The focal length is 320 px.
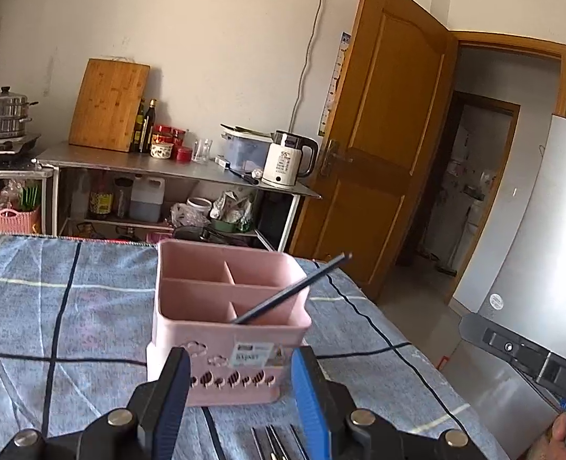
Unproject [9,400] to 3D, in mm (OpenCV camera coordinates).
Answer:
(-253, 153, 189)

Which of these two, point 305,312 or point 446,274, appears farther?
point 446,274

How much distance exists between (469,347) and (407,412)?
799 millimetres

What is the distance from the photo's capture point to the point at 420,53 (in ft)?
4.951

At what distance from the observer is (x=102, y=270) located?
1.478 feet

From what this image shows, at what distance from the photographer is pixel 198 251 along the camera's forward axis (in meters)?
0.325

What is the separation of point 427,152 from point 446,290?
76.63 inches

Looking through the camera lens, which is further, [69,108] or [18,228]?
[69,108]

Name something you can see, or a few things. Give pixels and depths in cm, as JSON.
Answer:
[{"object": "pink utensil holder", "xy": [228, 331], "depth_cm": 26.4}, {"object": "blue plaid cloth", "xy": [7, 331], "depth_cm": 26.0}]

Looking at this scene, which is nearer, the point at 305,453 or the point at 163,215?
the point at 305,453

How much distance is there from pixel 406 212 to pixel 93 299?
1.869m

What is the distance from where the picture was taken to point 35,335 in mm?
278

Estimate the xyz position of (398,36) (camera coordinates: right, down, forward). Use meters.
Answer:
(0.635, -1.033, 1.414)

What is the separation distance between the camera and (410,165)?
178.6 centimetres

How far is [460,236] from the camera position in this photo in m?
3.760

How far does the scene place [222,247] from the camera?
338 millimetres

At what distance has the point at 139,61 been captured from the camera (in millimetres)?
1298

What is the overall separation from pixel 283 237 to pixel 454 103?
270.5 cm
